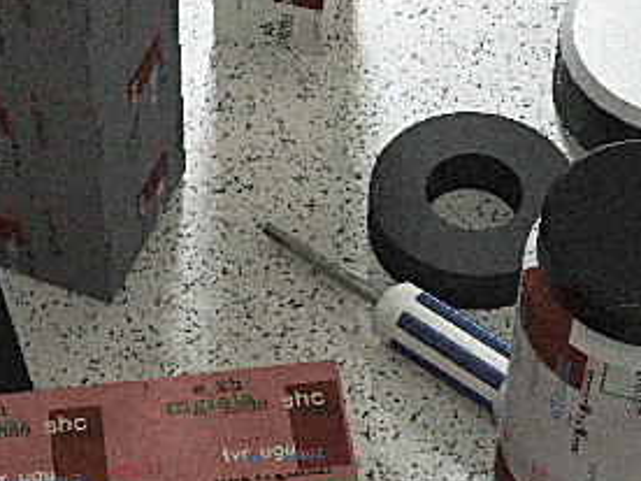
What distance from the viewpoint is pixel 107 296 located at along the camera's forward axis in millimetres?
719

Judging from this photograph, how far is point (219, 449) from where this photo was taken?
622 millimetres

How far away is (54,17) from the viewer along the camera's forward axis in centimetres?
62.0

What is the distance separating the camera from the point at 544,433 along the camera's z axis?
617mm
